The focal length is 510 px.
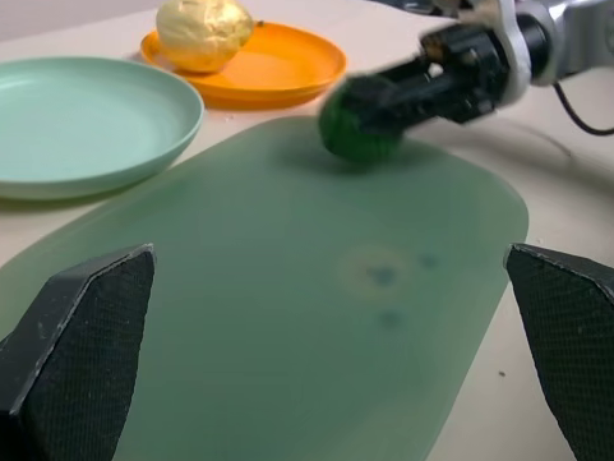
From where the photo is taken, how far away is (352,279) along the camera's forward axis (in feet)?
0.858

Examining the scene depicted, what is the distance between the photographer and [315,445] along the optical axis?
7.30 inches

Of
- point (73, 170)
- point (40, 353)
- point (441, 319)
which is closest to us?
point (40, 353)

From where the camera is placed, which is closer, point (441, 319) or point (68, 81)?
point (441, 319)

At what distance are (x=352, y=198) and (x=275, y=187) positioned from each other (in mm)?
50

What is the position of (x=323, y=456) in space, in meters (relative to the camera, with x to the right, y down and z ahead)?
(0.006, 0.081, 0.182)

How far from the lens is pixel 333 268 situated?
0.873ft

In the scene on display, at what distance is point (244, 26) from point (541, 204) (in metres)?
0.296

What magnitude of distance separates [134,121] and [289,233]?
172 mm

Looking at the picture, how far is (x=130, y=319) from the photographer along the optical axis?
0.283 feet

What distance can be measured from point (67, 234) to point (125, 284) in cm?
20.2

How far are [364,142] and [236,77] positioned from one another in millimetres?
186

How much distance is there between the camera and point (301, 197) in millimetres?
316

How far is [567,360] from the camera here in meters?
0.083

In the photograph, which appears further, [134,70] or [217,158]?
[134,70]

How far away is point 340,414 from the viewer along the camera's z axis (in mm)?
197

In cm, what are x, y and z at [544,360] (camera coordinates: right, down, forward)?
(4.1, 2.3, 9.0)

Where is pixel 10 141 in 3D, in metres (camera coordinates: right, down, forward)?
(-0.204, -0.062, 0.334)

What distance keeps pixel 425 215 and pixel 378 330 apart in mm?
105

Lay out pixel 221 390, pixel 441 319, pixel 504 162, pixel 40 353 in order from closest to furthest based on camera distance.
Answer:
pixel 40 353, pixel 221 390, pixel 441 319, pixel 504 162

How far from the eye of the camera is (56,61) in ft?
1.336

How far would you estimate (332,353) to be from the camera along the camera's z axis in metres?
0.221
